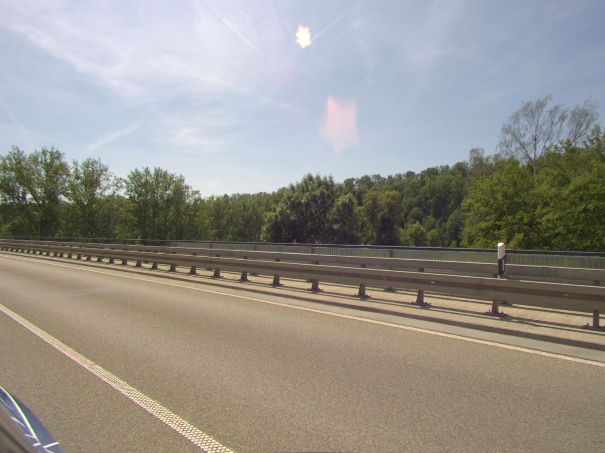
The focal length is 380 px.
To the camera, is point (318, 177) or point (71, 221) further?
point (71, 221)

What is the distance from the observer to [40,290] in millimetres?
10185

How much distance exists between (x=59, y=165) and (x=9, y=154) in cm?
810

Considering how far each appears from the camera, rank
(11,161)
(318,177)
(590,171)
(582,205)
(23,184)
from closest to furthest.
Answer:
(582,205) < (590,171) < (318,177) < (23,184) < (11,161)

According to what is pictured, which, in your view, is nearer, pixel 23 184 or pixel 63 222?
pixel 23 184

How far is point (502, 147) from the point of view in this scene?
119ft

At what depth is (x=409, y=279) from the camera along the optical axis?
682cm

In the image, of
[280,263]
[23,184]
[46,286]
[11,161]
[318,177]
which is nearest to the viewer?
[280,263]

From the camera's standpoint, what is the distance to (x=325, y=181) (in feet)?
121

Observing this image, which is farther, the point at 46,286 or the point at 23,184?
the point at 23,184

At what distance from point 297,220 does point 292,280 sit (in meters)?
23.6

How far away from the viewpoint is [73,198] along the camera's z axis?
7174 centimetres

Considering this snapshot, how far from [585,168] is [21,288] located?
24.5 metres

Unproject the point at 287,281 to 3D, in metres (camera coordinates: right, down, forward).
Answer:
(-0.40, 1.46, 10.44)

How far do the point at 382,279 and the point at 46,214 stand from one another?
7403 cm

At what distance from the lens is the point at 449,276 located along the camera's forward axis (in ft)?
20.5

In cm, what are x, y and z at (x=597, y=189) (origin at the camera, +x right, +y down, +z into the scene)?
(1471, -181, 1814)

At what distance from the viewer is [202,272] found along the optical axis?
13051 millimetres

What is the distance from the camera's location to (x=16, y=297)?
8894 mm

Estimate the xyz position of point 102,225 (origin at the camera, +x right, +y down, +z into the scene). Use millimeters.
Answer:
(-41575, -298, 80733)

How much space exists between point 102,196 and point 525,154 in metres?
77.5

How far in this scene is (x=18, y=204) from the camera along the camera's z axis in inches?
2736

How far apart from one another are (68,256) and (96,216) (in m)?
68.1
